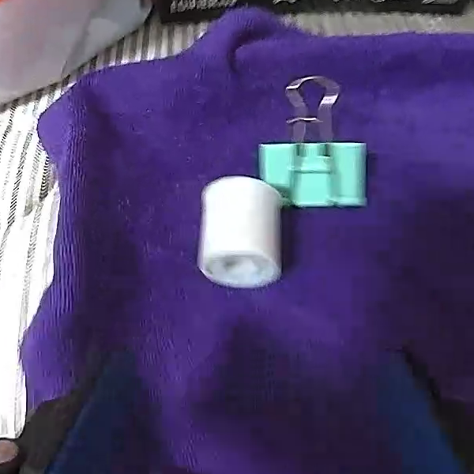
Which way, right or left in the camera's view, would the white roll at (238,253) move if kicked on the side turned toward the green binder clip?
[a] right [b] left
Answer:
b
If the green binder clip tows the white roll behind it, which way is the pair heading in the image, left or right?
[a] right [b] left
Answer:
a
